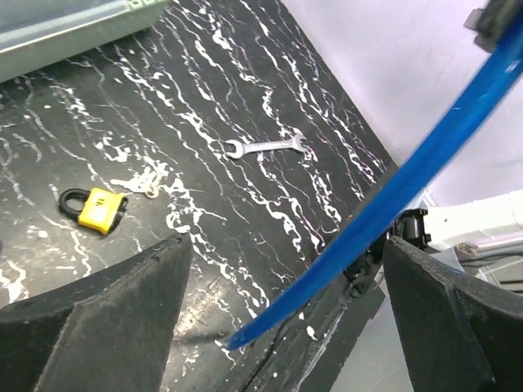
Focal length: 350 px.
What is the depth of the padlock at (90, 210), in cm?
40.8
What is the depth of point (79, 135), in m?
0.45
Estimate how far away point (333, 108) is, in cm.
78.0
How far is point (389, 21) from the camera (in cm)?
72.6
